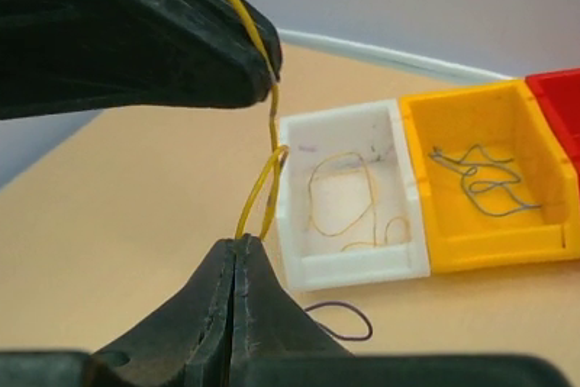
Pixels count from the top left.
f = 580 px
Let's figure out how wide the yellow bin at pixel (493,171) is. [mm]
About 119mm
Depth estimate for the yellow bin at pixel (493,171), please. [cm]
About 55.7cm
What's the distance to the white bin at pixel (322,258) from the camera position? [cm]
About 48.6cm
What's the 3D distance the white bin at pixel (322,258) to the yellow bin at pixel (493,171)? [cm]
About 20.3cm
